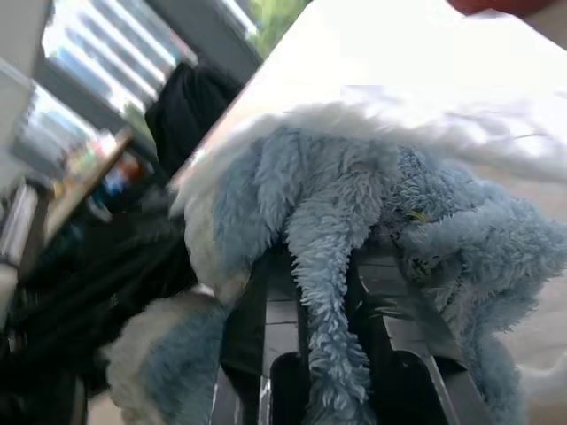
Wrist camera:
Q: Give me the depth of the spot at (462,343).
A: 7.9 cm
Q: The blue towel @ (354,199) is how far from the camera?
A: 7.5 cm
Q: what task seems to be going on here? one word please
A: grasping
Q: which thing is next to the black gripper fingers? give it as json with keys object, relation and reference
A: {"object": "fluffy blue plush-looking item", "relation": "next to", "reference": "black gripper fingers"}
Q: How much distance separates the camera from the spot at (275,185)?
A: 7.8 cm
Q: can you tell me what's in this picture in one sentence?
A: a black gripper is up against a fluffy blue and whitish plush-looking thing by a white surface, with windows and some dark fabric blurred in the background.
